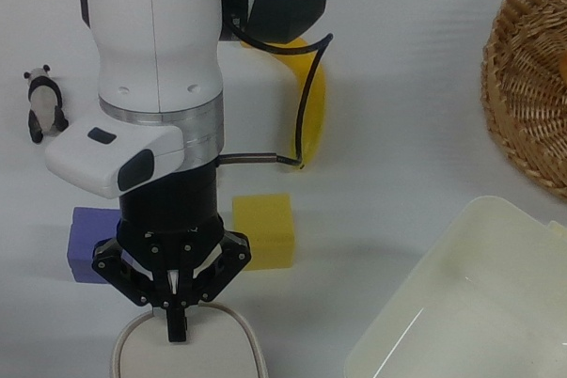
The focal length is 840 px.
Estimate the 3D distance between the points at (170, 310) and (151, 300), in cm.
1.8
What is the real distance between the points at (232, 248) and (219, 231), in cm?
2.3
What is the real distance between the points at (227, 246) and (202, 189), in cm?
7.3
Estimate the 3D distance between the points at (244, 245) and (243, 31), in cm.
16.5
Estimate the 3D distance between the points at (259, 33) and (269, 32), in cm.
0.8
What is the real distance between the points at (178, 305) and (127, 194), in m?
0.12
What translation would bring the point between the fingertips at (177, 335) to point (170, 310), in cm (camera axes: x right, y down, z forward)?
-0.3, -2.3, -2.9
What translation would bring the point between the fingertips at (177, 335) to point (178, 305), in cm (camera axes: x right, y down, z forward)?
0.4, -2.8, -3.3
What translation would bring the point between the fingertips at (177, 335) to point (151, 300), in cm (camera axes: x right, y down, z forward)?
-1.8, -3.2, -3.2
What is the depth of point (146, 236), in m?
0.64
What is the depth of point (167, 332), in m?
0.70
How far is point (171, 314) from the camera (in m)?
0.69
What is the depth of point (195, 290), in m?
0.68
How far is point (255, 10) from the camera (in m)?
0.61
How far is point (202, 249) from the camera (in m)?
0.66
